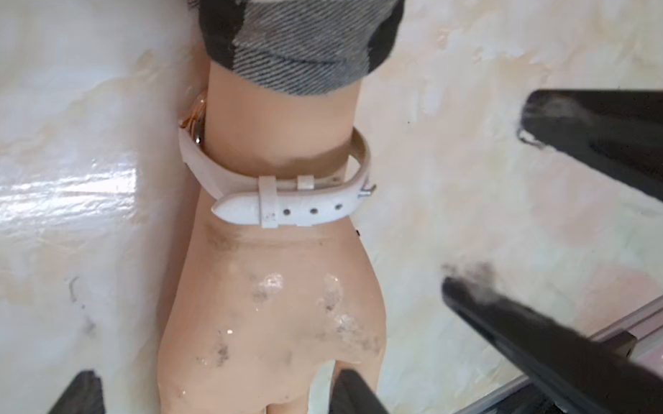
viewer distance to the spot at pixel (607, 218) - 0.42 m.
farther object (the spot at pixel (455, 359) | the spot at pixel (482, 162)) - The spot at pixel (455, 359).
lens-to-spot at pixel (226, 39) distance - 0.11 m.
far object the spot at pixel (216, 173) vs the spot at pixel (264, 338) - The spot at pixel (264, 338).
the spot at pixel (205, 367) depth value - 0.17 m.
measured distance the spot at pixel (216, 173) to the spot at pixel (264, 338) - 0.07 m.
